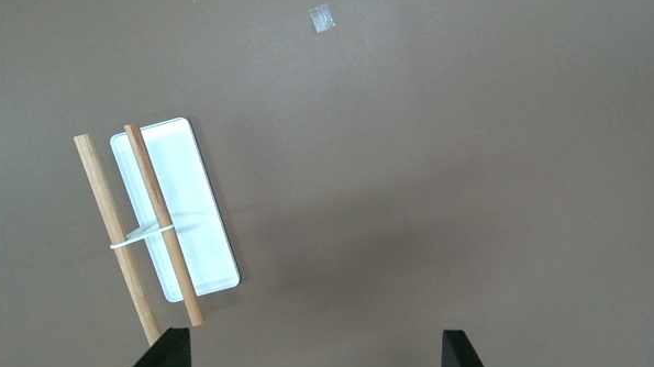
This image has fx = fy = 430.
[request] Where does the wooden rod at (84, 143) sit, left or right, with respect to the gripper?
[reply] left
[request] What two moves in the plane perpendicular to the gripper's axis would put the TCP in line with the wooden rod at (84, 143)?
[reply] left: 25.7 cm, up: 7.2 cm
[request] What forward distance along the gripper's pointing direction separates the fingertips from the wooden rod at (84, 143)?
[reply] 27.3 cm
